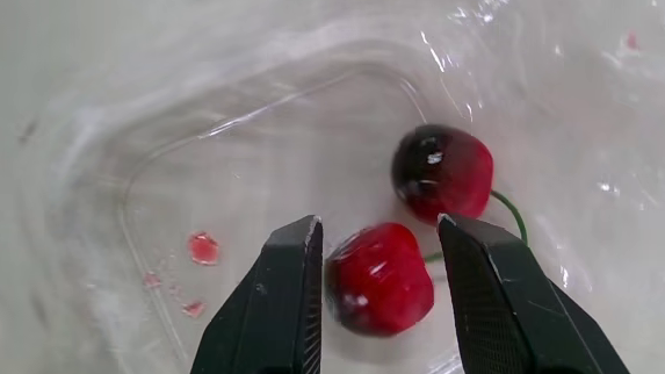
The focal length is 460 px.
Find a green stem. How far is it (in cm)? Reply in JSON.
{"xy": [499, 196], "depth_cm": 15.2}
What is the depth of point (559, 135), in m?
0.160
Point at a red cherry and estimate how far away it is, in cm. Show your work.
Location: (381, 287)
Edge pixels: (359, 232), (397, 332)
Size in the image = √((397 - 359)² + (332 - 232)²) = 107 px
True size ≈ 2.8 cm
Distance from the camera = focal length · true size / size in the image = 460 · 2.8 / 107 = 12.0 cm
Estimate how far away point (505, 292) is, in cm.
6.8
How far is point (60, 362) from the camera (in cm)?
12.5
